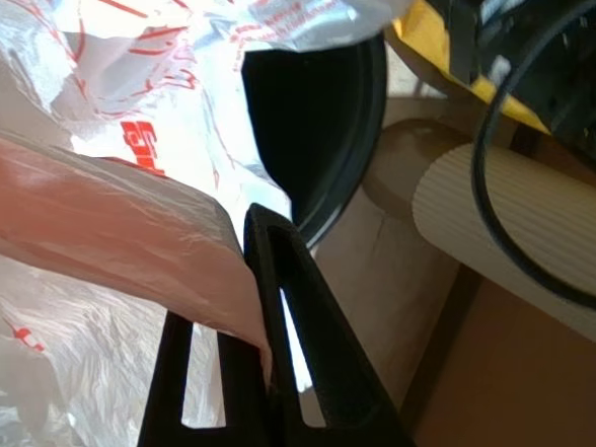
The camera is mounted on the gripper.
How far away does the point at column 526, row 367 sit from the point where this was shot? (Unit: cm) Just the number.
119.6
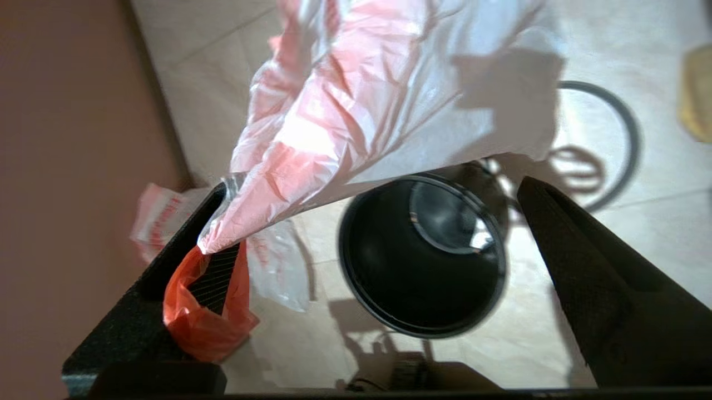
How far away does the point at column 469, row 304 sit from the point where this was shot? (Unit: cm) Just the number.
55.8
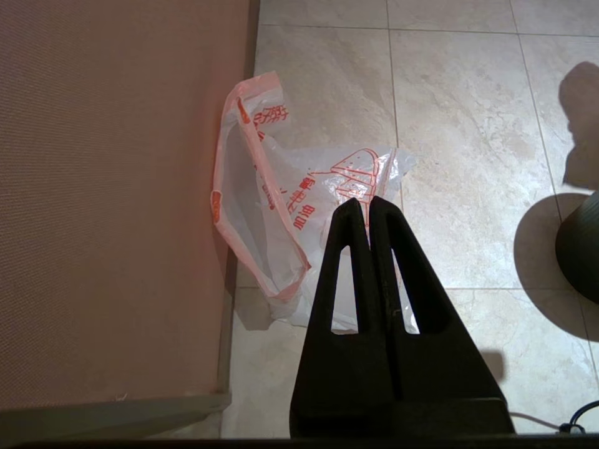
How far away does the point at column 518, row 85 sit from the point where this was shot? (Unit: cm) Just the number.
82.8
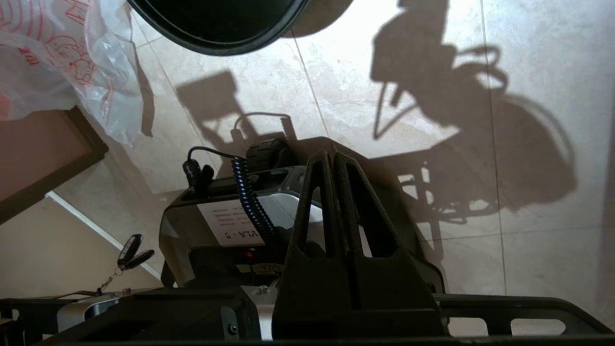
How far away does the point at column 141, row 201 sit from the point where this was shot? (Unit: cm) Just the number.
92.1
